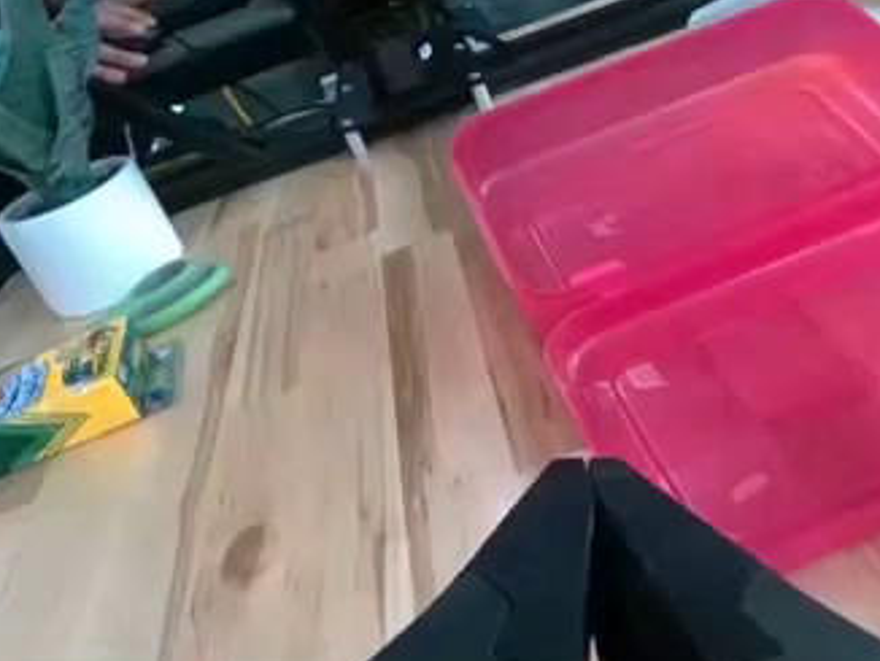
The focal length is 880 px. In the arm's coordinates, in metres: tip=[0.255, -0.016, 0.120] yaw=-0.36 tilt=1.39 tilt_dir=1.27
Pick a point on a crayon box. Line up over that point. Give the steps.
Crayon box: at (60, 400)
Going straight down, the gripper lands: below the image
Gap right in the image ≈ -0.274 m
Gap up in the image ≈ 0.265 m
Image right, in the arm's axes = (cos(yaw), sin(yaw)) = (cos(-0.36), sin(-0.36)) = (0.936, -0.352)
Image up, in the arm's axes = (-sin(yaw), cos(yaw)) = (0.352, 0.936)
Move = gap right × image right + gap up × image up = -0.274 × (0.936, -0.352) + 0.265 × (0.352, 0.936) = (-0.163, 0.344) m
New position = tip + move = (0.255, -0.016) + (-0.163, 0.344) = (0.092, 0.328) m
Length of the move = √((-0.163)² + 0.344²) = 0.381 m
Lined up already (within 0.02 m)? 0.381 ≥ 0.02, so no
